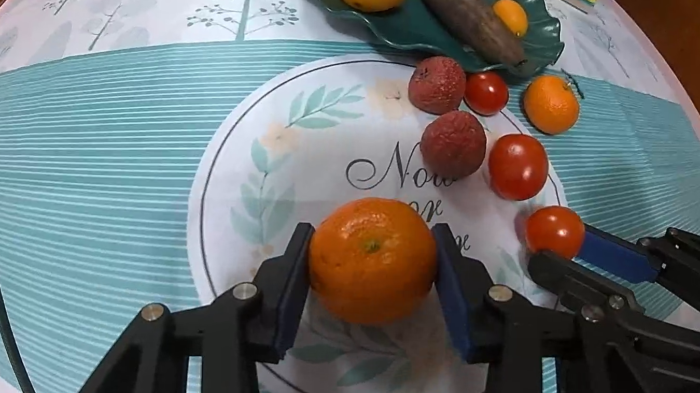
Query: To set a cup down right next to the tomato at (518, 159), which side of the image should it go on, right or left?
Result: Right
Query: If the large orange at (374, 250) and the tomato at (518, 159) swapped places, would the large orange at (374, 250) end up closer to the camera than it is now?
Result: No
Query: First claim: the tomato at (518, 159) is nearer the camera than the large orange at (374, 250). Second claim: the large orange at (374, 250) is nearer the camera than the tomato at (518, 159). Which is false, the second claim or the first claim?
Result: The first claim
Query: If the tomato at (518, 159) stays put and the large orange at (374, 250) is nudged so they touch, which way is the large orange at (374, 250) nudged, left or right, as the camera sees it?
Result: Right
